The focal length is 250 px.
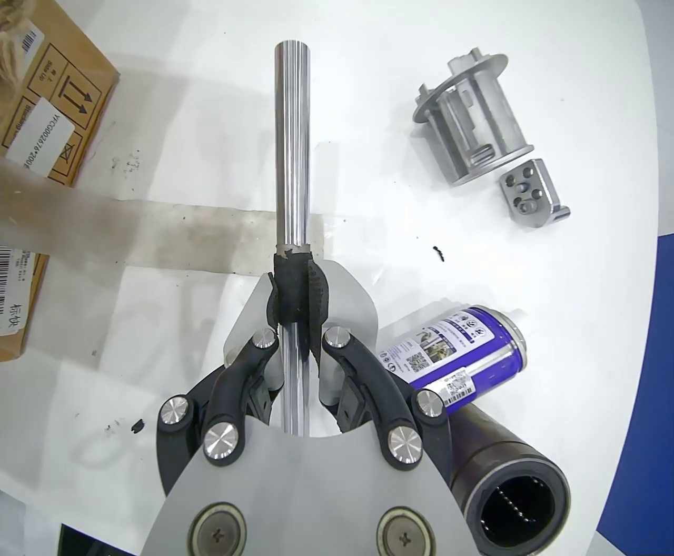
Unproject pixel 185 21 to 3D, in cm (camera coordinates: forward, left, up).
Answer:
(19.5, 11.1, 21.2)

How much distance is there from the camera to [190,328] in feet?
0.569

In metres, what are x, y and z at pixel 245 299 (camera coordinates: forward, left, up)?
(0.174, 0.052, -0.017)

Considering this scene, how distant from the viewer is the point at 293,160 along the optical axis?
0.331 ft

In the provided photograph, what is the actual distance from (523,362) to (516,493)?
0.061 m

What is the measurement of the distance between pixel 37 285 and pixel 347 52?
11.59 inches

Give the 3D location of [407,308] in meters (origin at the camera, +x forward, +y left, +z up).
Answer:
(0.172, -0.059, -0.024)

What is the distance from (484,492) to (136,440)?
0.207m

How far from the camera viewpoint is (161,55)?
193mm

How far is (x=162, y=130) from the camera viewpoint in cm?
18.7

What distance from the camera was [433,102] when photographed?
14.6 centimetres

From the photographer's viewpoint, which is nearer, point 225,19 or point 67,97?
point 67,97

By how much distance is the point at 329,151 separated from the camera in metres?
0.182

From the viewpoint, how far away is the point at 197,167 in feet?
0.604

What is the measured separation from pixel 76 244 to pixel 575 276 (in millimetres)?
366

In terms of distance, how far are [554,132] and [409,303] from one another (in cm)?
18.2

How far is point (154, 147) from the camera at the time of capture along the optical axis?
0.611ft

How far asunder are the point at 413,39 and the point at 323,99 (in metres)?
0.094

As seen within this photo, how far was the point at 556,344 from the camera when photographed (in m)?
0.167
